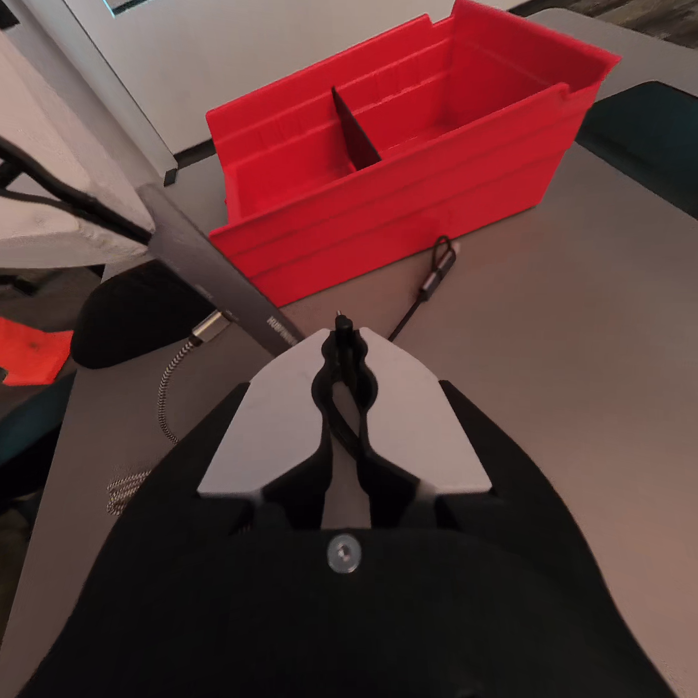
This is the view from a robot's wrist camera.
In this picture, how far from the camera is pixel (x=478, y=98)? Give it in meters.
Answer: It's 0.295 m away.
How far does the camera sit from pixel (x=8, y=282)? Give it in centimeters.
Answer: It's about 199.7 cm away.
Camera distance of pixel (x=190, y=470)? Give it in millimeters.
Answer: 68 mm from the camera.
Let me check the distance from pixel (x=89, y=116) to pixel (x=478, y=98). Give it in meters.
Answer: They're about 2.604 m apart.
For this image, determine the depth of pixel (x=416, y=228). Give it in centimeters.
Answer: About 24.7 cm.
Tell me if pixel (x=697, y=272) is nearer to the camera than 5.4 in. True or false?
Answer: False.
